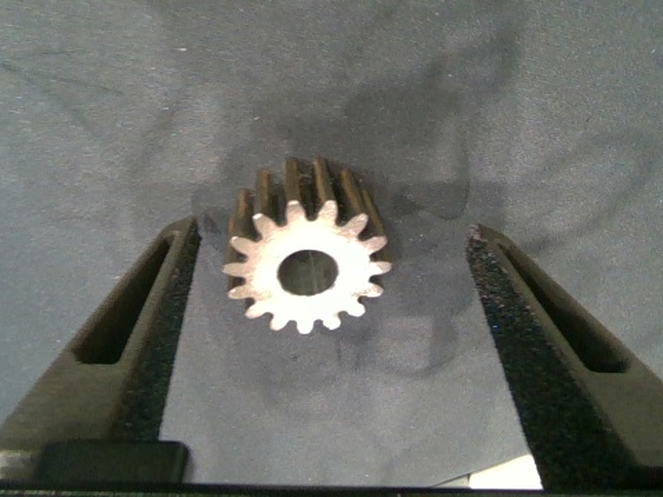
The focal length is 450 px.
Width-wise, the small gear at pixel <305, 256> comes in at 4.0 centimetres.
